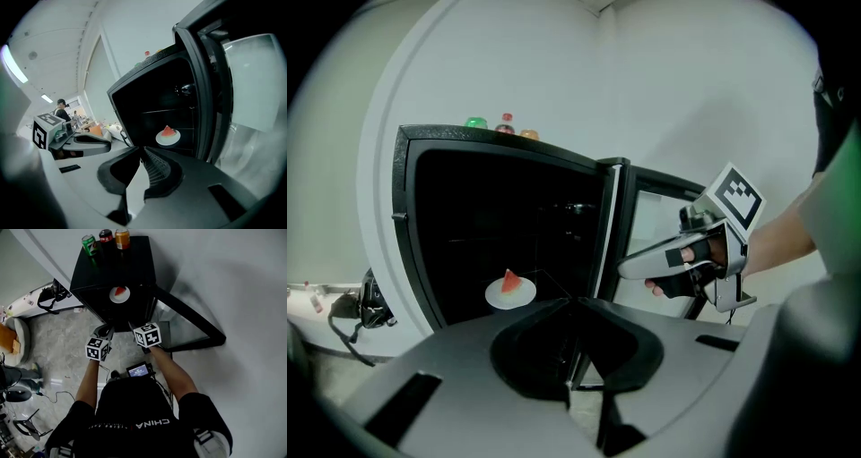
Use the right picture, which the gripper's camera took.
Tell me how far into the scene the surface at x=511, y=293 sits, measured from the camera.
Answer: The surface at x=511, y=293 sits about 0.420 m away.
Of the plate at x=512, y=296 and the surface at x=648, y=262, which one is farther from the camera?
Answer: I think the plate at x=512, y=296.
Is the distance from the camera to the surface at x=488, y=142 smaller than the distance from the camera to the surface at x=605, y=234? Reply YES or NO.
Answer: YES.
